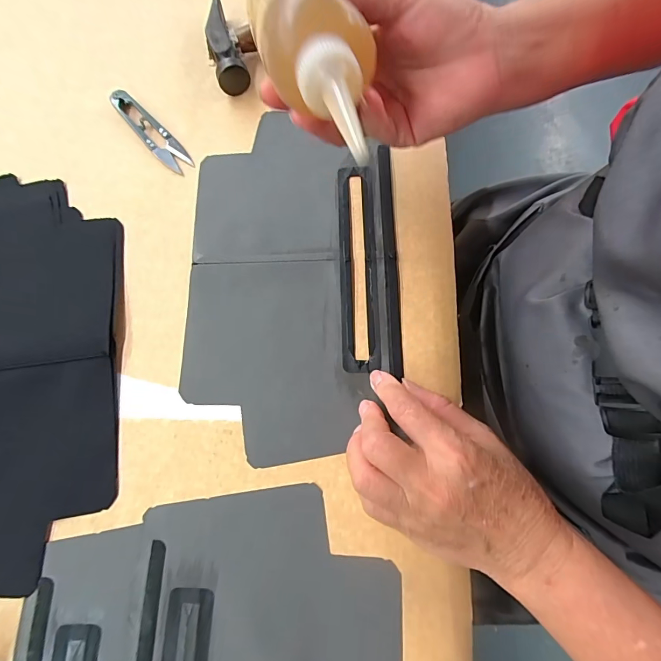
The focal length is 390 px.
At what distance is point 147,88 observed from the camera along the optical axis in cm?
36.4

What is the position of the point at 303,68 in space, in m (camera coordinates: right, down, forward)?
(-0.013, -0.122, 0.181)

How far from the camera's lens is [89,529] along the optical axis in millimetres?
264

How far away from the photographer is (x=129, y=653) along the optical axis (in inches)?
9.53

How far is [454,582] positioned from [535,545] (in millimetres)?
61

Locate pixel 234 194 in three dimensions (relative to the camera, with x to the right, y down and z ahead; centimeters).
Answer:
(-8.2, -11.8, 33.5)

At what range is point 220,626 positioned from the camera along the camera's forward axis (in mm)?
243

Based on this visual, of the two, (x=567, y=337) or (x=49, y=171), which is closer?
(x=567, y=337)

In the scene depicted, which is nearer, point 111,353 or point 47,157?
point 111,353

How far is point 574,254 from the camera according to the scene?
0.272 m

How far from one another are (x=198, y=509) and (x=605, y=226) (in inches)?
11.84

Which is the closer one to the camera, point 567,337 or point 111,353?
point 567,337

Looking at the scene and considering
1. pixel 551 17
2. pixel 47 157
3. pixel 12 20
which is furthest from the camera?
pixel 12 20

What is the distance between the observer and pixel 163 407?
28.4 centimetres

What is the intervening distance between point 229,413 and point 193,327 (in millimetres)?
73

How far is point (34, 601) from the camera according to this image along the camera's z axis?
252 mm

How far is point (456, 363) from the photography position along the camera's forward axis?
0.958ft

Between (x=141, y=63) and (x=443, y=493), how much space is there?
0.454 m

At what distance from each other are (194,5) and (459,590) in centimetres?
56.5

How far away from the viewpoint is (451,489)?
0.715 feet

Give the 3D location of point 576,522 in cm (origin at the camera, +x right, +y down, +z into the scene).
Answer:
(18.9, 14.7, 29.9)

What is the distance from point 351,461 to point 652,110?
9.39 inches

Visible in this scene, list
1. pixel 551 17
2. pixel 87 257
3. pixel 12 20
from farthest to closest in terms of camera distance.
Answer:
pixel 12 20
pixel 87 257
pixel 551 17
